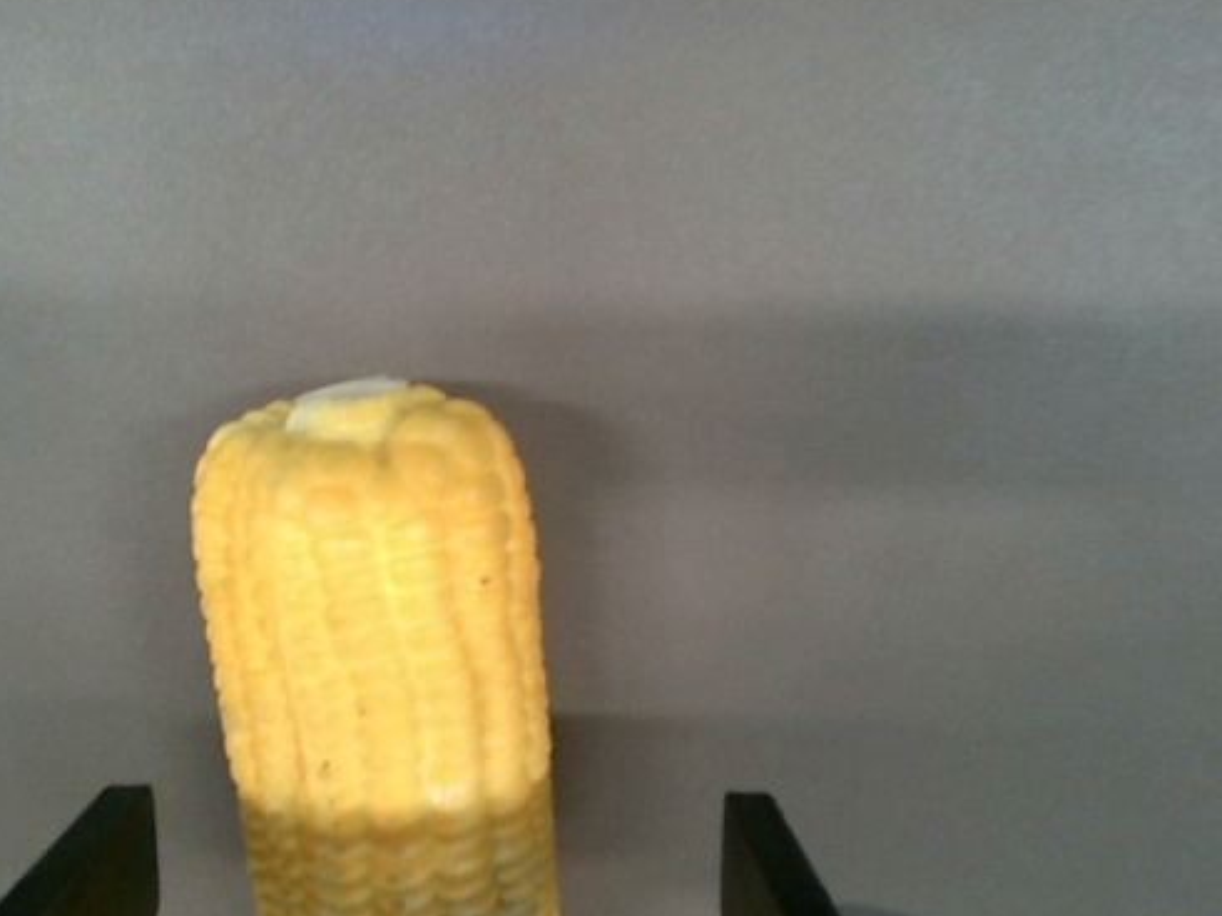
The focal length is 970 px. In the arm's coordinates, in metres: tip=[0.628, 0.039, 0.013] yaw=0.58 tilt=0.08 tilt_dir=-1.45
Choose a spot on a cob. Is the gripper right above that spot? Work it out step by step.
Cob: pixel (382, 660)
Where the gripper would land: (448, 814)
Gap right in the picture: about -0.004 m
Gap up in the picture: about 0.041 m
Picture right, in the arm's axes = (cos(yaw), sin(yaw)) = (cos(0.58), sin(0.58)) = (0.836, 0.548)
Picture up, in the arm's axes = (-sin(yaw), cos(yaw)) = (-0.548, 0.836)
Move = gap right * picture right + gap up * picture up = -0.004 * (0.836, 0.548) + 0.041 * (-0.548, 0.836) = (-0.026, 0.032) m
Target = tip + move = (0.628, 0.039) + (-0.026, 0.032) = (0.602, 0.071) m
Distance to move = sqrt((-0.026)^2 + 0.032^2) = 0.041 m
Lined up (within 0.02 m)? 0.041 >= 0.02, so no
